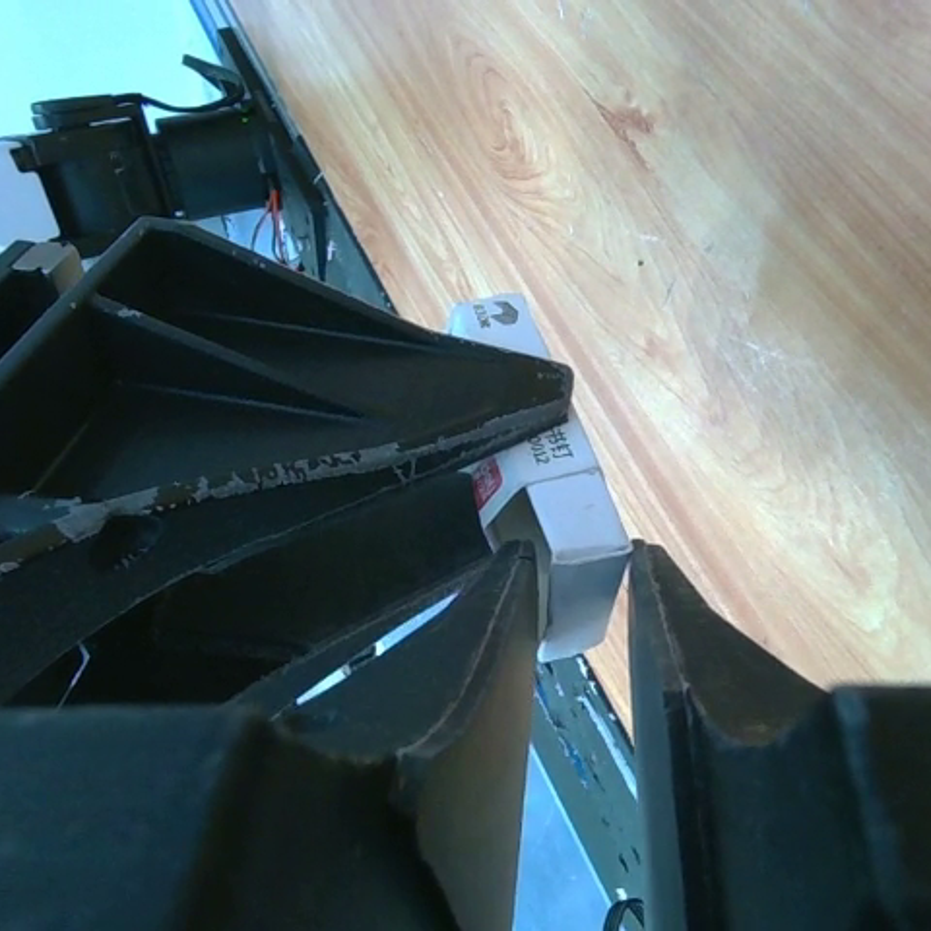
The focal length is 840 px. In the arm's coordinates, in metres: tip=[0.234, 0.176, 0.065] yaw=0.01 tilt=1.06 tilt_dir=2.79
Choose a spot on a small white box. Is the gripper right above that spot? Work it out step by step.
Small white box: at (540, 483)
Where the gripper would land: (798, 467)
Gap right in the image: about -0.008 m
Gap up in the image: about 0.011 m
Image right, in the arm's axes = (cos(yaw), sin(yaw)) = (cos(0.01), sin(0.01)) = (1.000, 0.010)
Image up, in the arm's axes = (-sin(yaw), cos(yaw)) = (-0.010, 1.000)
Move = gap right * image right + gap up * image up = -0.008 * (1.000, 0.010) + 0.011 * (-0.010, 1.000) = (-0.008, 0.011) m
Target = tip + move = (0.234, 0.176) + (-0.008, 0.011) = (0.226, 0.187) m
Length of the move = sqrt((-0.008)^2 + 0.011^2) = 0.014 m
Lined up (within 0.02 m)? 0.014 < 0.02, so yes
